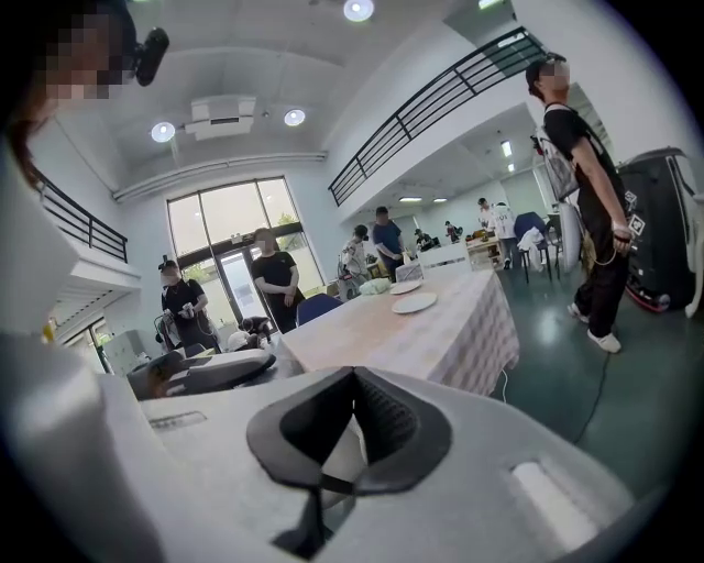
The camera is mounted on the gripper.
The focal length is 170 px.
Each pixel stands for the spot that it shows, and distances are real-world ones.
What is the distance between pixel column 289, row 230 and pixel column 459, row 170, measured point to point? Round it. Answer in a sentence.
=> In the real scene, pixel column 289, row 230 and pixel column 459, row 170 are separated by 4.7 m, point to point.
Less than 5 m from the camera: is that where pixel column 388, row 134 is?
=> yes
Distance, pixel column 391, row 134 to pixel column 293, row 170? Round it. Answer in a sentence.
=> The distance from pixel column 391, row 134 to pixel column 293, row 170 is 3.0 m.
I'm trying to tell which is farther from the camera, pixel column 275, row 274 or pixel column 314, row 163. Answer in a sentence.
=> Seen from the camera, of pixel column 275, row 274 and pixel column 314, row 163 the further one is pixel column 314, row 163.
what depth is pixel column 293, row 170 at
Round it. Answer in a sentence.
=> In this image, the depth of pixel column 293, row 170 is roughly 4.3 m.
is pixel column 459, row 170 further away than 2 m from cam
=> yes
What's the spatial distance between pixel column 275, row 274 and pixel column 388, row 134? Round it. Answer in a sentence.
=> The real-world distance between pixel column 275, row 274 and pixel column 388, row 134 is approximately 3.7 m.
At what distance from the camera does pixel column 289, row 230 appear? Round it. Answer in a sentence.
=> In this image, the depth of pixel column 289, row 230 is roughly 4.4 m.
